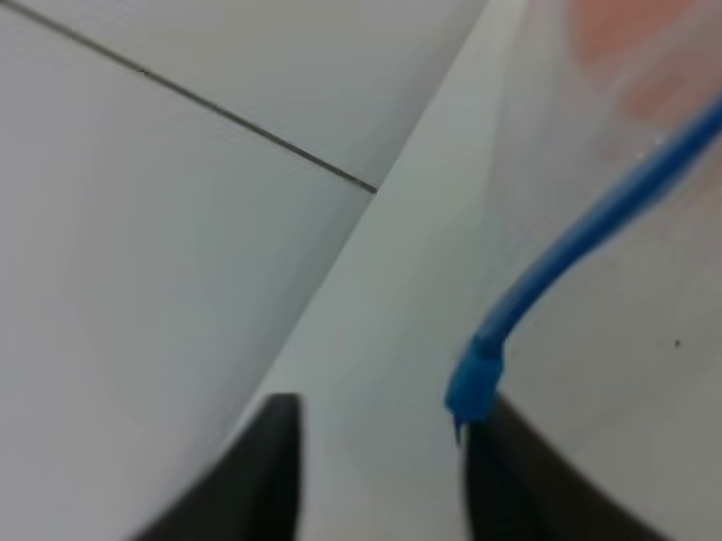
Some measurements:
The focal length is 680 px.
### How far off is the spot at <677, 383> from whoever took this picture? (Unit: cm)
20.7 cm

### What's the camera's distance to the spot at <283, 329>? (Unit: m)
0.488 m

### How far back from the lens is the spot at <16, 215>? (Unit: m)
0.439 m

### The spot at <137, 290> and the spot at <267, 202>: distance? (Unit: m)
0.106 m

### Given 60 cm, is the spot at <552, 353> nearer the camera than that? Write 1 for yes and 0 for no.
1

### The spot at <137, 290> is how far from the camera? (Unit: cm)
46.2 cm

